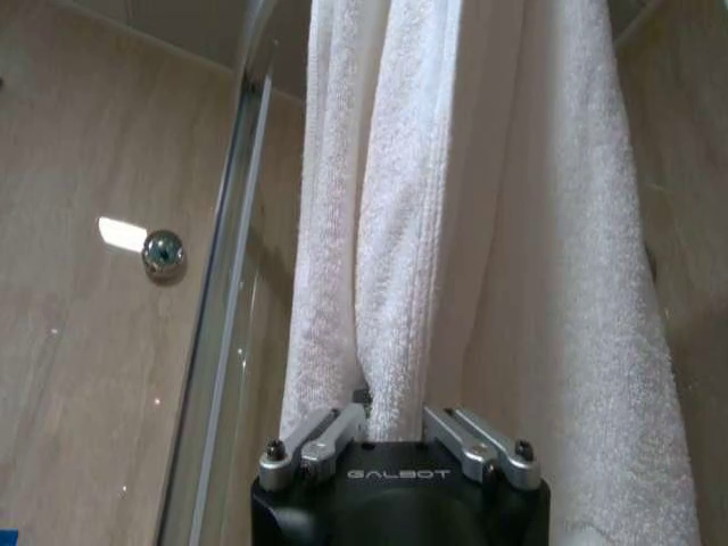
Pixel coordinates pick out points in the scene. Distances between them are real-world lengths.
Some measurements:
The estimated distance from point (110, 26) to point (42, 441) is 77.4 cm.
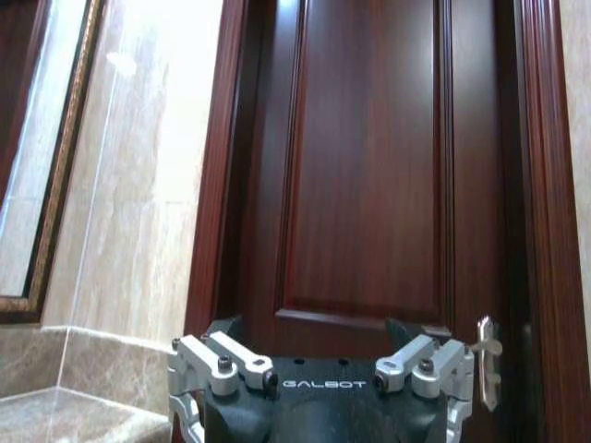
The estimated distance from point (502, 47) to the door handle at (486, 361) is 58.1 cm.
